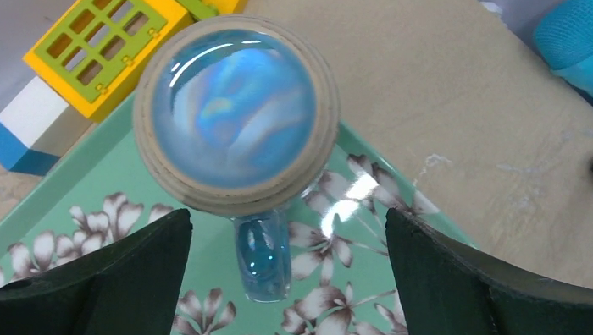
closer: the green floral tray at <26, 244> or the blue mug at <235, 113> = blue mug
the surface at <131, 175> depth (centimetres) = 25.5
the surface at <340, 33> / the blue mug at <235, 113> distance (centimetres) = 16.2
